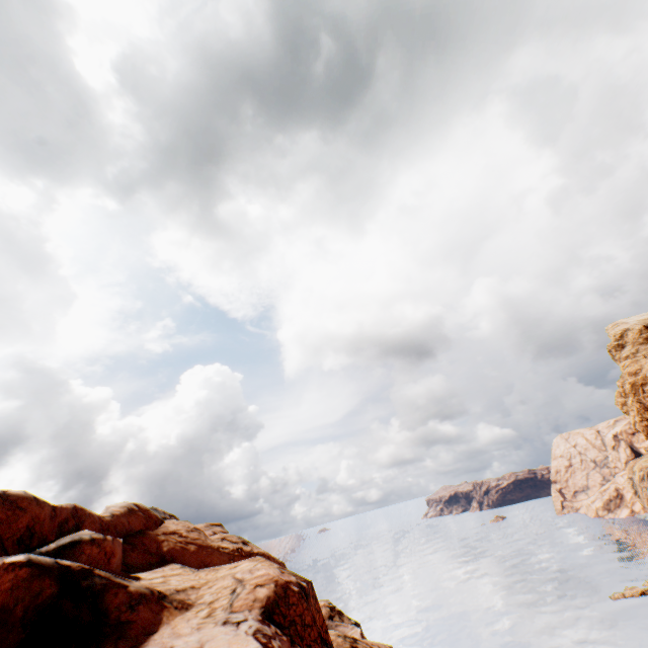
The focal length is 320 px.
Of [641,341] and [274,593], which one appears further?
[641,341]

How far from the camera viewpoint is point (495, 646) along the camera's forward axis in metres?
53.5

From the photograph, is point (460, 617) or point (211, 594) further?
point (460, 617)

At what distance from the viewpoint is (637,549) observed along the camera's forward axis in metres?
76.0

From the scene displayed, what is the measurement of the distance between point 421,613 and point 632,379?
67.5 m

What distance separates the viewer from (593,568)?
7231 cm

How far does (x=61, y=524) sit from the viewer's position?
71.3 feet

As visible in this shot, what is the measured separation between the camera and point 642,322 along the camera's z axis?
6159 cm

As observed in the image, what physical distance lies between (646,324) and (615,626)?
49644mm

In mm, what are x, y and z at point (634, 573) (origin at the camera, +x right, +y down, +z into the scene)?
(62078, 49926, 64812)

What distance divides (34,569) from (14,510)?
23.1 feet

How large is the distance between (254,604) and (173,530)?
16825 millimetres

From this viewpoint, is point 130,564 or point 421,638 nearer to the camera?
point 130,564

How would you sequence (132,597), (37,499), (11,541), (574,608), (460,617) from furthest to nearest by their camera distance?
(460,617), (574,608), (37,499), (11,541), (132,597)

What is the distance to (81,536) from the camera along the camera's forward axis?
1941 cm

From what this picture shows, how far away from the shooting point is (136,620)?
15.9m

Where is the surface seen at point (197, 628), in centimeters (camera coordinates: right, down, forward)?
(-624, 1505, 1603)

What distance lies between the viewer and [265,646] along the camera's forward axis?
14.4 metres

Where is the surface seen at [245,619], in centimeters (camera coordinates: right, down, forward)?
(-402, 1510, 1658)

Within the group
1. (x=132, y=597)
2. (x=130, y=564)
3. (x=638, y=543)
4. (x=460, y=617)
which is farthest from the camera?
(x=638, y=543)

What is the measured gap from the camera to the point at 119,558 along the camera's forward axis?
22.0 meters

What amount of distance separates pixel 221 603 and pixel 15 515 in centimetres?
1316

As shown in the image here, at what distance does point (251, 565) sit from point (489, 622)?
67294 mm
